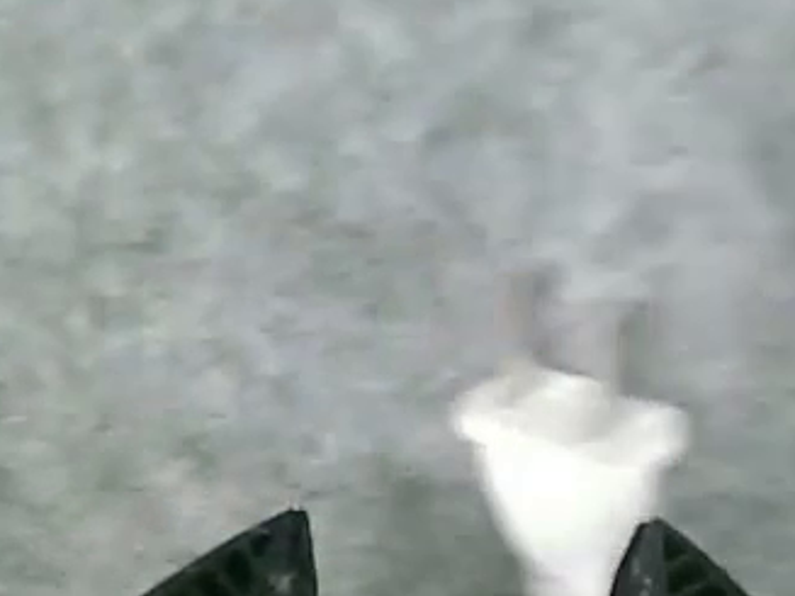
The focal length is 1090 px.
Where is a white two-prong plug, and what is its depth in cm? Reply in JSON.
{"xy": [574, 453], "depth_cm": 13.9}
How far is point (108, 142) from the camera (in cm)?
12.3
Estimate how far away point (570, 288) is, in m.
0.132
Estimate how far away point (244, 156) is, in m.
0.124
